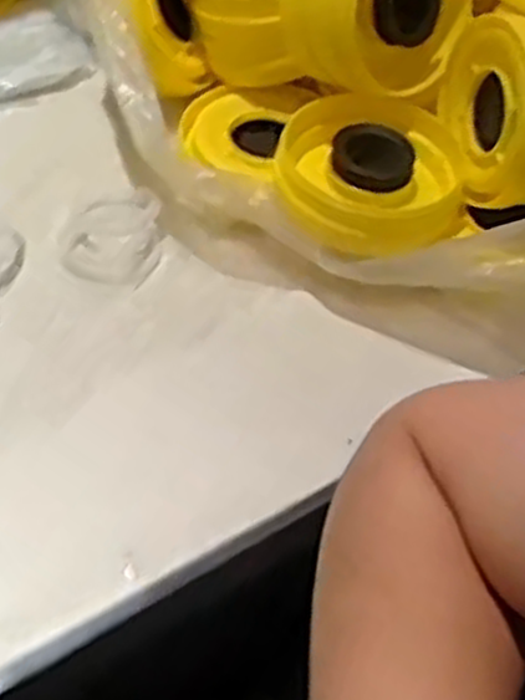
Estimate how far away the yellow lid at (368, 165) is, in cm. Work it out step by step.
Endpoints: (272, 179), (461, 181)
Actual span ≈ 14.2 cm
Span in the image = √((461 − 272)² + (181 − 179)²) = 189 px
Focal length ≈ 990 px
Distance from the camera = focal length × actual span / span in the image = 990 × 14.2 / 189 = 74.4 cm
